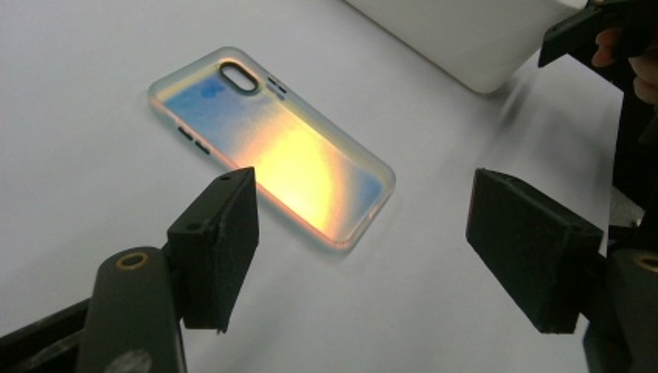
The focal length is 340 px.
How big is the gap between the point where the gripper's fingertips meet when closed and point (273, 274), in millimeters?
80

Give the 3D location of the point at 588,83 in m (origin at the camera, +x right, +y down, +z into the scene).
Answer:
(0.311, -0.124, 0.400)

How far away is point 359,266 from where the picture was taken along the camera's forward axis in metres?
0.18

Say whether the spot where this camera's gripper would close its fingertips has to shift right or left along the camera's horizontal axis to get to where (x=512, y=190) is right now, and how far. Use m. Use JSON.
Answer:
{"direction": "right", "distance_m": 0.037}

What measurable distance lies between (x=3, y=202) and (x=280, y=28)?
0.695 ft

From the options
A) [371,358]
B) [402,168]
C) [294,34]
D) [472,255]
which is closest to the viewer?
[371,358]

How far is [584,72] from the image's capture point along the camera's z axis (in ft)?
1.35

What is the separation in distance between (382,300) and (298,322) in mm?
47

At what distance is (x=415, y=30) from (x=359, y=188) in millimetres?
175

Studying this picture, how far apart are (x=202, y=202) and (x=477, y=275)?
7.18 inches

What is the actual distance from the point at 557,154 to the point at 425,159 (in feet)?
0.48

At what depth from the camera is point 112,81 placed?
198 mm

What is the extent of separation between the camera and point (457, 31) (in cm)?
28.0

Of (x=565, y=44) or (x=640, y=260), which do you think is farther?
(x=565, y=44)

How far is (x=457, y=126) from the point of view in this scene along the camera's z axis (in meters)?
0.28

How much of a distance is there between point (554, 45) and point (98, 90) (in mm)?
289

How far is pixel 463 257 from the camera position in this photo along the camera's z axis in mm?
211

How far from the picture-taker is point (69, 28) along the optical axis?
8.19 inches

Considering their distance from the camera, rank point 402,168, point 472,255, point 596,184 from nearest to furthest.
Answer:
1. point 472,255
2. point 402,168
3. point 596,184

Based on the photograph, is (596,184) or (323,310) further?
(596,184)

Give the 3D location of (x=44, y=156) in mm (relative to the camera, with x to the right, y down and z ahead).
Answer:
(-139, -15, 163)

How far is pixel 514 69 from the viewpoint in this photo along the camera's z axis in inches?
11.03

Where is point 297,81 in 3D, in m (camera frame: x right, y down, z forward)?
(-0.023, -0.077, 0.247)

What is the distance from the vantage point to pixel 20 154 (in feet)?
0.53

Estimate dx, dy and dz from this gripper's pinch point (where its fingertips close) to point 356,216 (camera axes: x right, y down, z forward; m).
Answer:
(0.006, 0.016, 0.090)

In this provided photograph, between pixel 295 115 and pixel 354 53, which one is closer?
pixel 295 115

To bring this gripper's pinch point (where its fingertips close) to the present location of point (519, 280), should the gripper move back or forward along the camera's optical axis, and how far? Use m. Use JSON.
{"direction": "back", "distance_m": 0.029}
